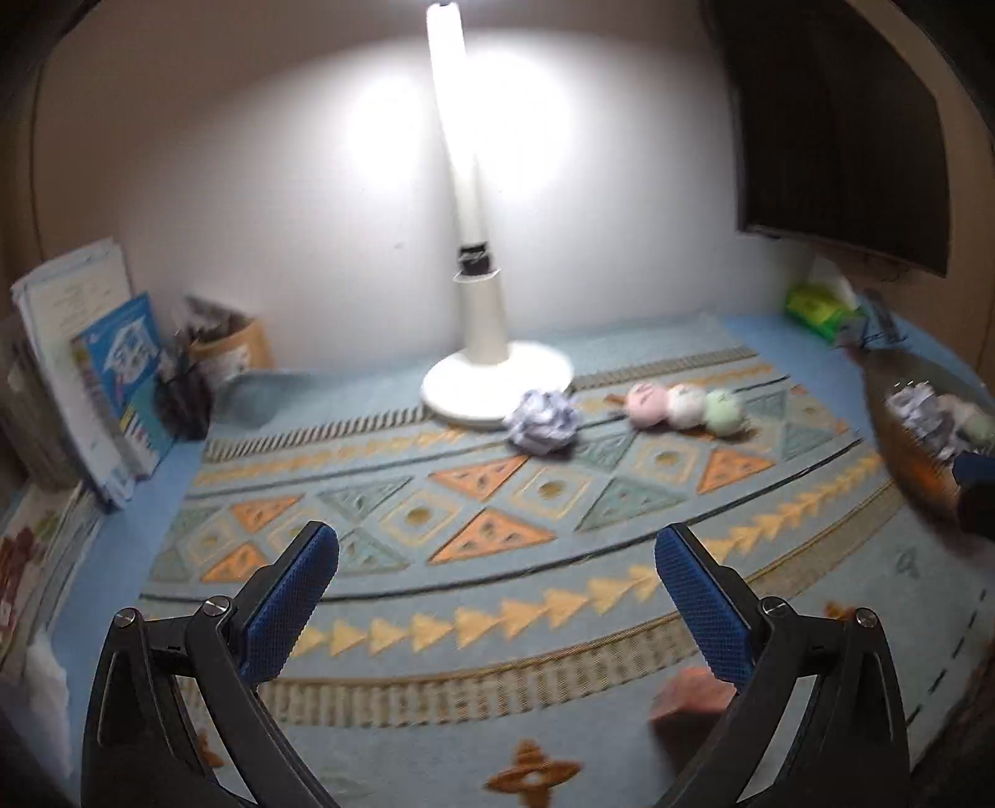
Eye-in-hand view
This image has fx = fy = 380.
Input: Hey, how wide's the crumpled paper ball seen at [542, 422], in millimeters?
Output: 58
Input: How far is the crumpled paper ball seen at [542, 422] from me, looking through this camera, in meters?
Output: 0.294
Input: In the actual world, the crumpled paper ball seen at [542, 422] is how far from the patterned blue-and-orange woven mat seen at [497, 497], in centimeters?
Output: 6.7
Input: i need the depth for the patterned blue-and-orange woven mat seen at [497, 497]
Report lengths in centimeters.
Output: 27.9
